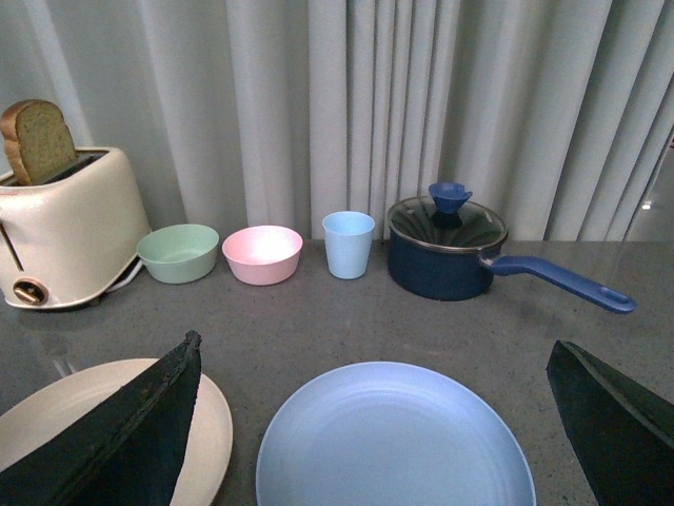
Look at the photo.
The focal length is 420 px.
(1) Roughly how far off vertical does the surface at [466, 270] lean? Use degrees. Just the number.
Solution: 5
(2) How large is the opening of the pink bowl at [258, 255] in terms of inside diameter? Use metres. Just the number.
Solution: 0.107
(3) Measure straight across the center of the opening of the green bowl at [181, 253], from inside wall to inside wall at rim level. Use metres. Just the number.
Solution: 0.106
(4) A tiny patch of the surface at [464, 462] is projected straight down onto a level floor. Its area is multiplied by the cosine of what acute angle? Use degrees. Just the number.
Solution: 3
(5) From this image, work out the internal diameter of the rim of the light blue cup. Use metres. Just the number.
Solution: 0.071
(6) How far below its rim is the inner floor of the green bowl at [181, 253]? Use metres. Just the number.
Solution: 0.035
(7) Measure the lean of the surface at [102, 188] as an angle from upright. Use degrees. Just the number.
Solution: 5
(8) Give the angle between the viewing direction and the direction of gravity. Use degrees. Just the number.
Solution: 59
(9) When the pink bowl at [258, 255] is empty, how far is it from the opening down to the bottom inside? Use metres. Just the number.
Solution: 0.037
